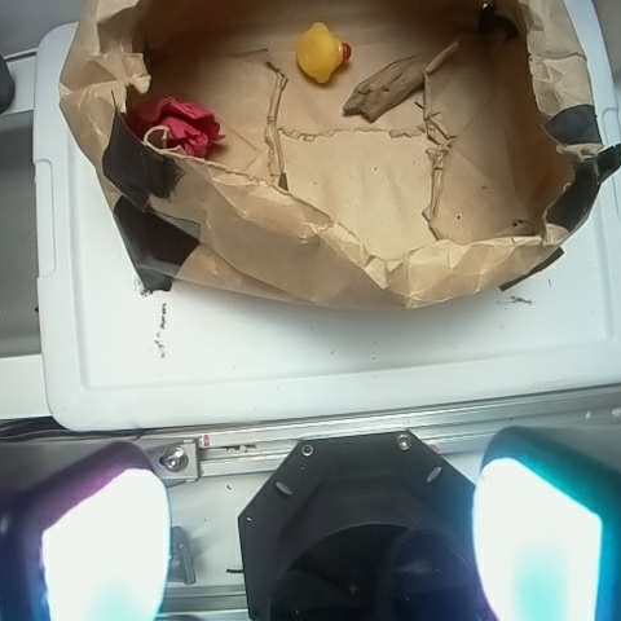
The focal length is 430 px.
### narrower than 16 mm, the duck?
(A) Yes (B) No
B

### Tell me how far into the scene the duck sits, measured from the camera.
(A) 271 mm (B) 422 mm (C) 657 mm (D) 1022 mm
A

